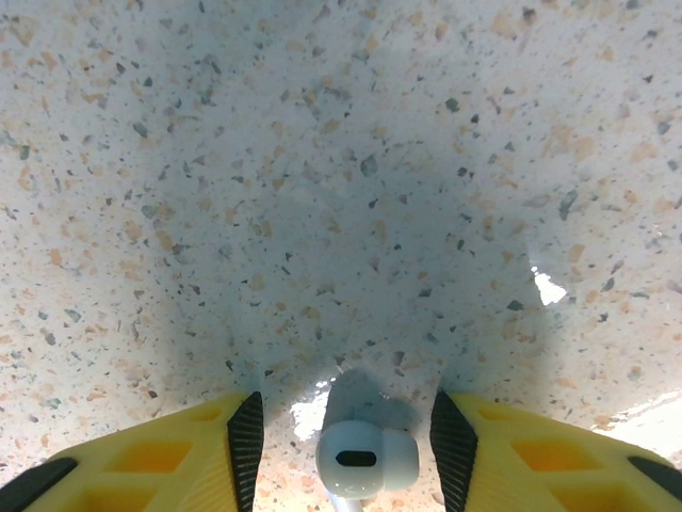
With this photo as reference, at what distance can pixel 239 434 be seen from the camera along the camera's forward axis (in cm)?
7.8

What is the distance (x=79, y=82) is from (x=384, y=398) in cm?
8.8

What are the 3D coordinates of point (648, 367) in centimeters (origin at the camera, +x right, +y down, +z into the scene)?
(6.1, 2.2, 8.3)

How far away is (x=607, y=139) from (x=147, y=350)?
10.2 centimetres

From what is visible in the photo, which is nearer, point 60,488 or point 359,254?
point 60,488

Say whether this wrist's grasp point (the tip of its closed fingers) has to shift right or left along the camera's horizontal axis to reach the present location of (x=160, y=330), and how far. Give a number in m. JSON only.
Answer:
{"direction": "left", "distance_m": 0.042}

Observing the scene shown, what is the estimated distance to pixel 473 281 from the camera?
82 mm

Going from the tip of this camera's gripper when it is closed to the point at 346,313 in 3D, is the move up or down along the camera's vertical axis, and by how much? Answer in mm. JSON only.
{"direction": "up", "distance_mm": 24}

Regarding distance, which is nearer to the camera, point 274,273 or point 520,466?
point 520,466

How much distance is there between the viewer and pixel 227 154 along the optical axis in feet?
0.261

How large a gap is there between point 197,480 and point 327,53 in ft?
0.232

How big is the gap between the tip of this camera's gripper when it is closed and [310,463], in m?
0.018

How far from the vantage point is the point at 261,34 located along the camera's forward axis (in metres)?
0.073

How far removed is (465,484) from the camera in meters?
0.074

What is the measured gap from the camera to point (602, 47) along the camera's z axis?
0.067m

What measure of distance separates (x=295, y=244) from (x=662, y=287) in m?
0.070

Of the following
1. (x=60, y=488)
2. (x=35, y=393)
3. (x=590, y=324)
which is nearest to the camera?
(x=60, y=488)

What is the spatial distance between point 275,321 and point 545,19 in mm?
74

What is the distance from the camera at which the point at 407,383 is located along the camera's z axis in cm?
9.0

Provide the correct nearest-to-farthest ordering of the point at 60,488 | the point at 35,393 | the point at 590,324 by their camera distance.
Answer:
the point at 60,488
the point at 590,324
the point at 35,393

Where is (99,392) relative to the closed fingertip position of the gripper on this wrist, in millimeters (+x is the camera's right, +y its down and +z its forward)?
(-60, -3, 7)

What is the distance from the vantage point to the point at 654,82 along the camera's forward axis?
0.068 meters

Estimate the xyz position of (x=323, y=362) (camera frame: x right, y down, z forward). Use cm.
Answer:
(-0.4, 2.2, 9.1)

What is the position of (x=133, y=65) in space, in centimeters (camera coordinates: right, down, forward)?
(-3.9, -3.6, 7.6)

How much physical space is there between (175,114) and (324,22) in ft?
0.106

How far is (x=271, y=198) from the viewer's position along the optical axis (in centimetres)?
8.1
